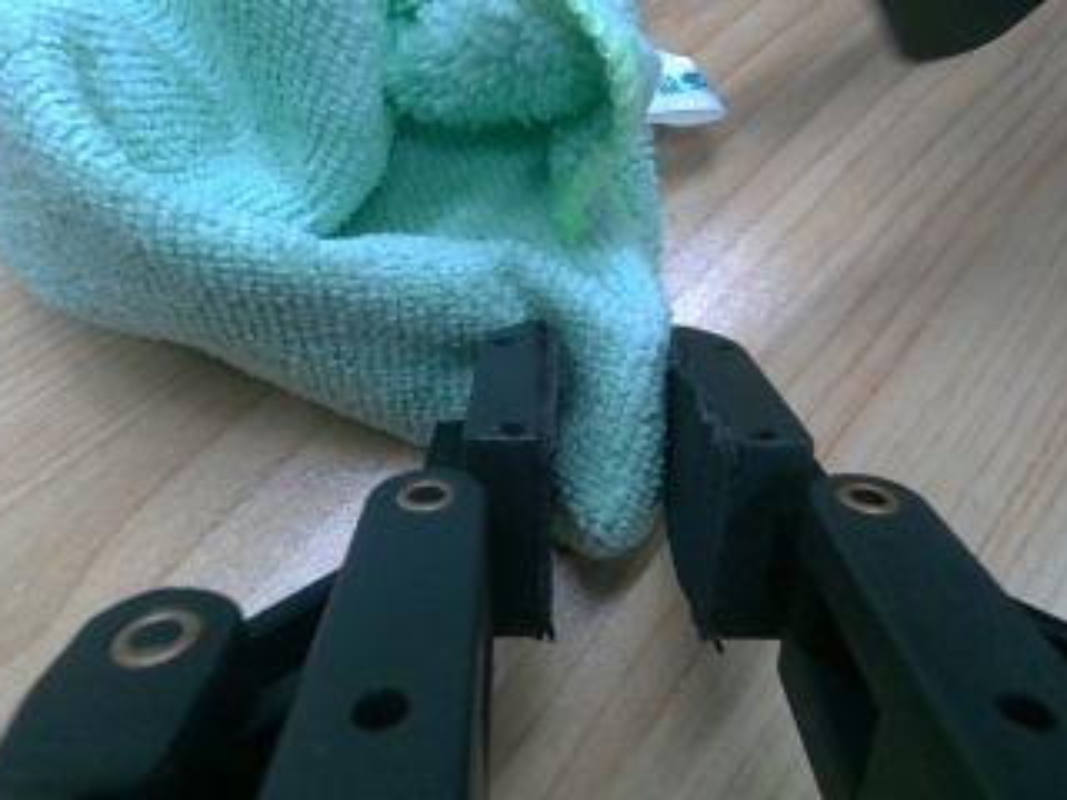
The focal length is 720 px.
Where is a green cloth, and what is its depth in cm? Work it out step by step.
Position in the image: (358, 218)
Opposite edges: (18, 278), (658, 278)
Span in pixels = 658 - 18 = 640 px
Actual span ≈ 9.4 cm
Distance = focal length × actual span / span in pixels = 720 × 9.4 / 640 = 10.6 cm
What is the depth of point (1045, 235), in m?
0.143
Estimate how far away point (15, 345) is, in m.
0.118
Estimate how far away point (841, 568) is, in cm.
6.4
